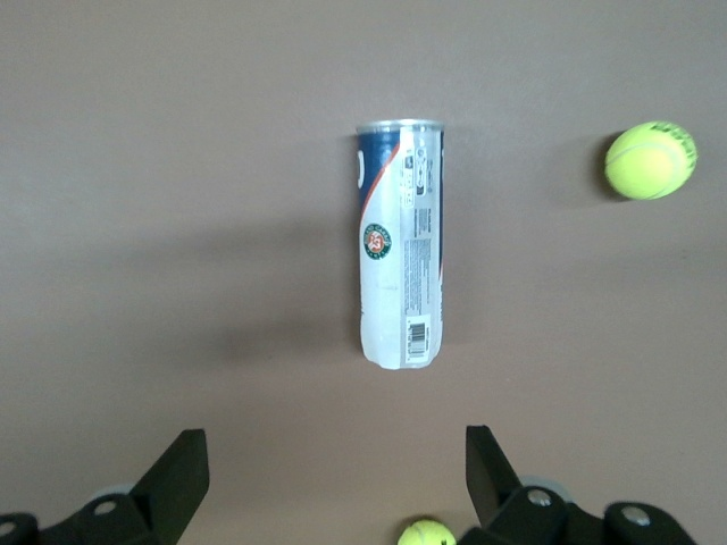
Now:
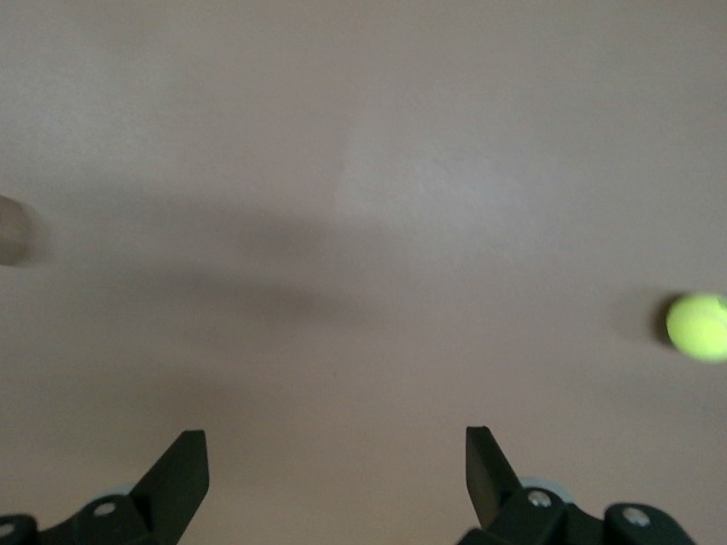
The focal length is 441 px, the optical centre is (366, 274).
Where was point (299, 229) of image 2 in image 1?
[168, 218]
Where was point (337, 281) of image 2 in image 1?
[231, 258]
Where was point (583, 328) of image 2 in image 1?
[517, 213]
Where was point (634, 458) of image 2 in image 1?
[624, 334]
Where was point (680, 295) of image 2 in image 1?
[613, 138]
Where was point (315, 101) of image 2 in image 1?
[124, 69]
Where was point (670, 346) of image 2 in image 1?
[618, 197]
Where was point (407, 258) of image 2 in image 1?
[295, 206]
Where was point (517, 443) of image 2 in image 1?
[492, 362]
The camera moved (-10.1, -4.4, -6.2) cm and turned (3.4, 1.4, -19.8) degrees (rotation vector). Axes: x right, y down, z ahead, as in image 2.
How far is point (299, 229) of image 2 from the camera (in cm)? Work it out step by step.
Match in image 1: (168, 218)
Lens distortion: small
Corrected for the turn = (168, 218) rotated by (-3.4, -1.4, 19.8) degrees = (184, 178)
Disparity in x = 184 − 299 = -115 px
Pixels from centre = 184 − 366 = -182 px
Depth = (focal length × move right − pixels from centre × move ahead) ÷ disparity = (441 × (-10.1) − (-182) × (-6.2)) ÷ (-115) = (-4454.1 − 1128.4) ÷ (-115) = -5582.5 ÷ (-115) = 48.5 cm
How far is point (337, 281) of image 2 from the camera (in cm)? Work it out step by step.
Match in image 1: (231, 258)
Lens distortion: small
Corrected for the turn = (231, 258) rotated by (-3.4, -1.4, 19.8) degrees = (229, 237)
Disparity in x = 229 − 337 = -108 px
Pixels from centre = 229 − 366 = -137 px
Depth = (focal length × move right − pixels from centre × move ahead) ÷ disparity = (441 × (-10.1) − (-137) × (-6.2)) ÷ (-108) = (-4454.1 − 849.4) ÷ (-108) = -5303.5 ÷ (-108) = 49.1 cm
